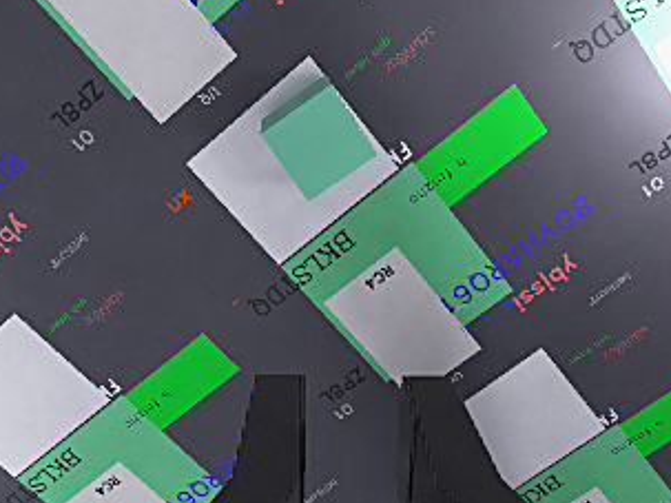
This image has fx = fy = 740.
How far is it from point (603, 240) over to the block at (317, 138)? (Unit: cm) 17.9 centimeters.
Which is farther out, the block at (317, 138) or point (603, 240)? Point (603, 240).
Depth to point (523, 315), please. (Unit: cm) 43.4 centimeters.
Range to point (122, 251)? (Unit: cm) 40.2 centimeters.
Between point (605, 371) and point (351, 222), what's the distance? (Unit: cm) 18.2 centimeters.
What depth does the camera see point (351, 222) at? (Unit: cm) 40.7 centimeters.
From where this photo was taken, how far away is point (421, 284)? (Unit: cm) 42.2 centimeters.
